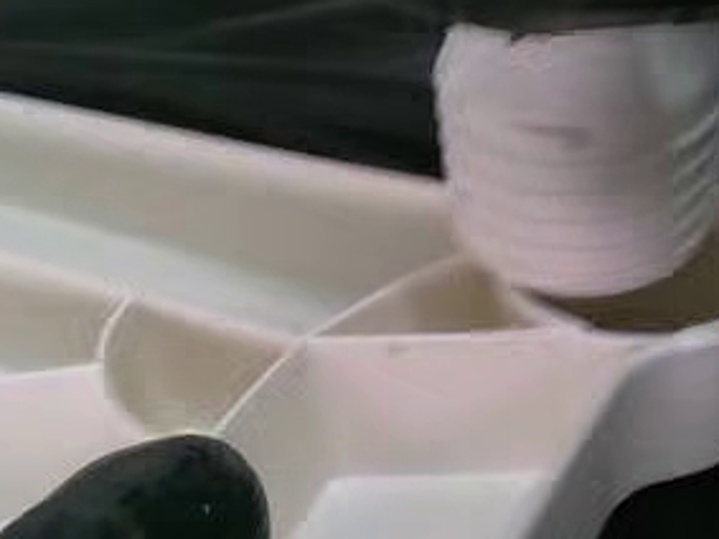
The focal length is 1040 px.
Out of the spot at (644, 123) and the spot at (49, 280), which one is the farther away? The spot at (49, 280), by depth.
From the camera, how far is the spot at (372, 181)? 23.7 centimeters.
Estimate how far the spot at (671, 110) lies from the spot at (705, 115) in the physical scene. My estimate is 0.9 centimeters.
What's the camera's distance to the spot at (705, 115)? I'd say 16.4 centimeters.
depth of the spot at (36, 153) Somewhere near 28.4 centimeters.
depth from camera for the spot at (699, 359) The camera is 17.2 centimeters from the spot at (699, 359).
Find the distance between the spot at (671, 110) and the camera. I'd estimate 15.9 centimeters.
